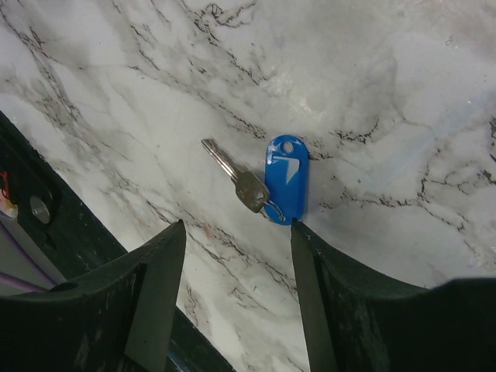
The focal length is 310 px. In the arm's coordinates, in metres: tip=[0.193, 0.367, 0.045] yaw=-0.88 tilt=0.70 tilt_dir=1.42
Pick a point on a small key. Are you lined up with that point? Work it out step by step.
Small key: pixel (252, 191)
Where the gripper would land if it went straight down: (260, 209)
Offset right in the picture: about -0.005 m
Offset up in the picture: about 0.009 m
Picture right, in the arm's axes = (cos(yaw), sin(yaw)) = (cos(-0.88), sin(-0.88)) = (0.637, -0.771)
Picture up, in the arm's axes = (-sin(yaw), cos(yaw)) = (0.771, 0.637)
Move = offset right * picture right + offset up * picture up = -0.005 * (0.637, -0.771) + 0.009 * (0.771, 0.637) = (0.004, 0.010) m
Goal = tip + move = (0.193, 0.367) + (0.004, 0.010) = (0.197, 0.377) m
Length of the move = sqrt(0.004^2 + 0.010^2) = 0.011 m
Lined up (within 0.02 m)? 0.011 < 0.02, so yes
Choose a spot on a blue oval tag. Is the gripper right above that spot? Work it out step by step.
Blue oval tag: pixel (287, 155)
Where the gripper would land if it went straight down: (260, 209)
Offset right in the picture: about 0.013 m
Offset up in the picture: about 0.032 m
Picture right, in the arm's axes = (cos(yaw), sin(yaw)) = (cos(-0.88), sin(-0.88)) = (0.637, -0.771)
Picture up, in the arm's axes = (-sin(yaw), cos(yaw)) = (0.771, 0.637)
Move = offset right * picture right + offset up * picture up = 0.013 * (0.637, -0.771) + 0.032 * (0.771, 0.637) = (0.033, 0.010) m
Goal = tip + move = (0.193, 0.367) + (0.033, 0.010) = (0.226, 0.377) m
Length of the move = sqrt(0.033^2 + 0.010^2) = 0.034 m
Lined up (within 0.02 m)? 0.034 >= 0.02, so no
